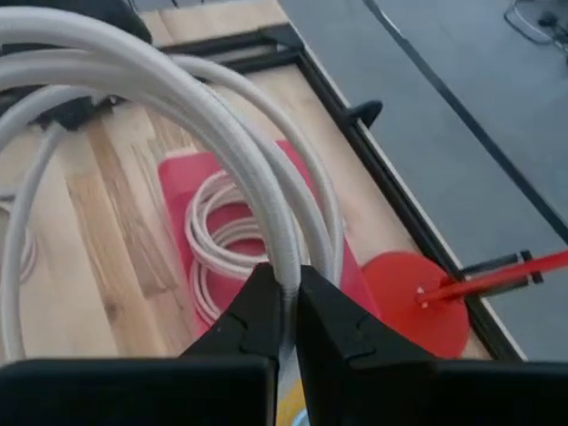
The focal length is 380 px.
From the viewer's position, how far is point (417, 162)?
189.7 centimetres

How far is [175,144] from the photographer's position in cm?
52.8

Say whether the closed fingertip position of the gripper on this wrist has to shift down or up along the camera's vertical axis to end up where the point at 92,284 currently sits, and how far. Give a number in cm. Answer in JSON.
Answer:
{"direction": "down", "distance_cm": 6.2}

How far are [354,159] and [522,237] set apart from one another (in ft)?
5.190

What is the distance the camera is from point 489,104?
2237 millimetres

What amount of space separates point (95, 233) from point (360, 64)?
2012mm

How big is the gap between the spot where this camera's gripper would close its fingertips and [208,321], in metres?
0.337

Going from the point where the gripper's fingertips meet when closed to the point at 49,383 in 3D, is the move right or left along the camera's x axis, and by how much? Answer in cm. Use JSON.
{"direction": "left", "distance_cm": 2.1}

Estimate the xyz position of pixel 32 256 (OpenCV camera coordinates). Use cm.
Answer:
(-28.6, 4.9, 41.1)

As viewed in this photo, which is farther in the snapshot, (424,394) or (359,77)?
(359,77)

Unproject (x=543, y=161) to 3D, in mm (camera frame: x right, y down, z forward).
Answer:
(1340, -268, 2109)

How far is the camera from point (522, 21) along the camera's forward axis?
271.9cm

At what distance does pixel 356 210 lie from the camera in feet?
1.807

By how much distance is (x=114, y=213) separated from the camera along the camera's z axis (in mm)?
459

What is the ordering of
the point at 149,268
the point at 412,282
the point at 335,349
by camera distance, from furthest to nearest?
the point at 412,282
the point at 149,268
the point at 335,349

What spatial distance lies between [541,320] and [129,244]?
5.738 feet

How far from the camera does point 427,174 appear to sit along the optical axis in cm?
187.5

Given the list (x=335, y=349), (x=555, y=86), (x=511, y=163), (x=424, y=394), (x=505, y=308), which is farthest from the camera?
(x=555, y=86)

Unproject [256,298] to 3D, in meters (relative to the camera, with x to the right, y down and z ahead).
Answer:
(-0.006, 0.018, 0.081)

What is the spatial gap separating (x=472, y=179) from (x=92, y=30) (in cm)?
208.0

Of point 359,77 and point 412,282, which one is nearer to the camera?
point 412,282

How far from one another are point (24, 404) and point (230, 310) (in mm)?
44

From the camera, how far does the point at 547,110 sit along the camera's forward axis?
2.325 metres

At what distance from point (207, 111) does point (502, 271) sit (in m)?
0.384

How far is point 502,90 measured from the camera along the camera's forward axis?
7.635ft

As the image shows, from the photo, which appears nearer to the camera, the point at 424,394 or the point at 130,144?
the point at 424,394

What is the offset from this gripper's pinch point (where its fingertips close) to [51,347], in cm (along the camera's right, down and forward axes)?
(-24.1, 12.0, 26.5)
